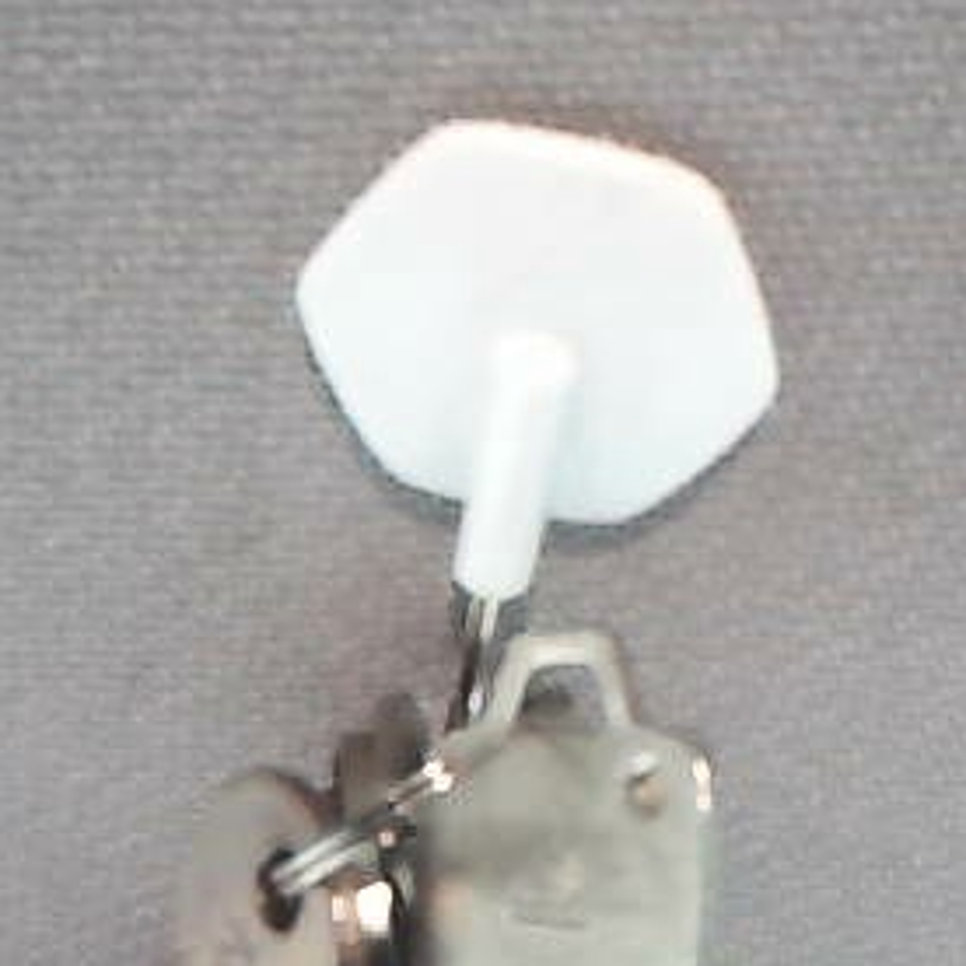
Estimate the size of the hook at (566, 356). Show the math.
Real size ~ 3.2 cm
Edges: (422, 137), (661, 500)
Apparent size = sqrt((661 - 422)**2 + (500 - 137)**2) = 435 px
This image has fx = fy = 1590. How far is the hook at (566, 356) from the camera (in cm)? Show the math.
Distance from the camera = focal length * real size / apparent size = 1590 * 3.2 / 435 = 11.7 cm
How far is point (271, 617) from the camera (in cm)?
13.1
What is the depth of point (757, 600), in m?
0.128
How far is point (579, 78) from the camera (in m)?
0.104
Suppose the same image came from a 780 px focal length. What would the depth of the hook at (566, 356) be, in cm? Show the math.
Distance from the camera = focal length * real size / apparent size = 780 * 3.2 / 435 = 5.7 cm
